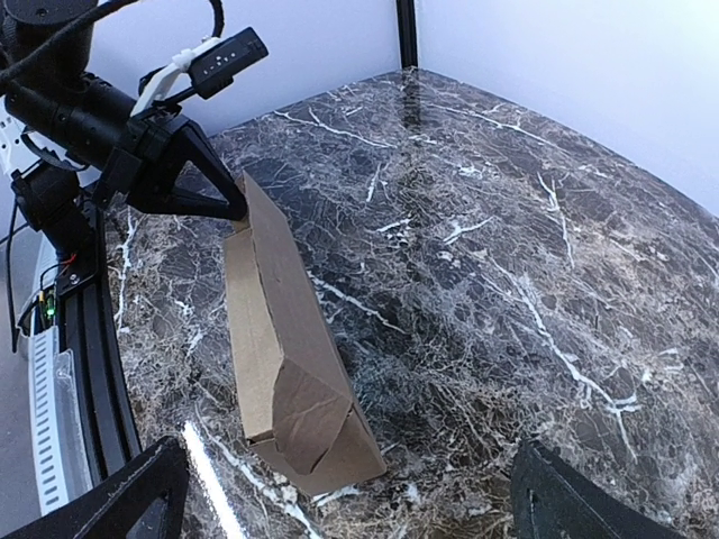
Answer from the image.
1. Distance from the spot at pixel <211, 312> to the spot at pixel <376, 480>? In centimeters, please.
22.1
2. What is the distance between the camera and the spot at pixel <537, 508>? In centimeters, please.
7.8
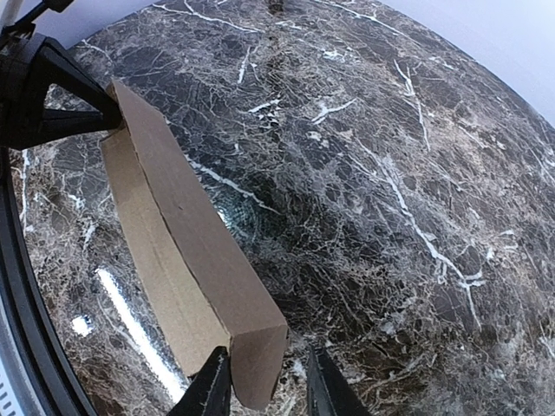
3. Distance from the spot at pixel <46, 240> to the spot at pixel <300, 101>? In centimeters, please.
32.6
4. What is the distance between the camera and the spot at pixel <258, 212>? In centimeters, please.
26.7
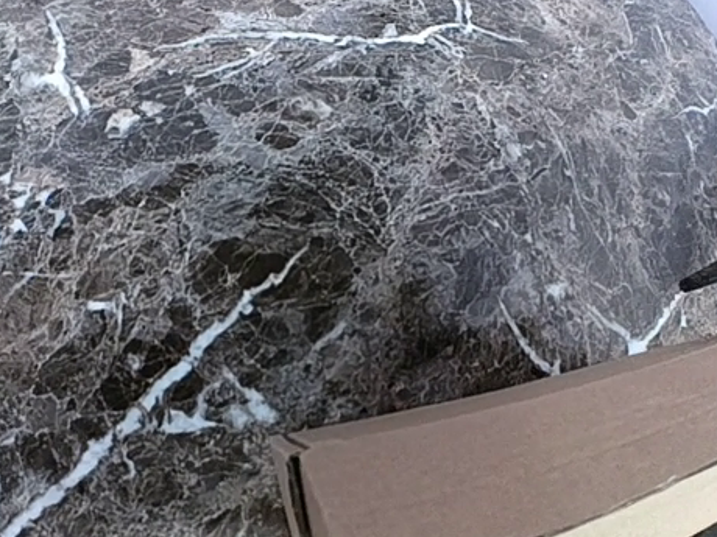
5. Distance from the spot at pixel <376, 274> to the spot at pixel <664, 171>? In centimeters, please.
25.1
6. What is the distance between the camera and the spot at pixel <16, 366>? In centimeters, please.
16.8
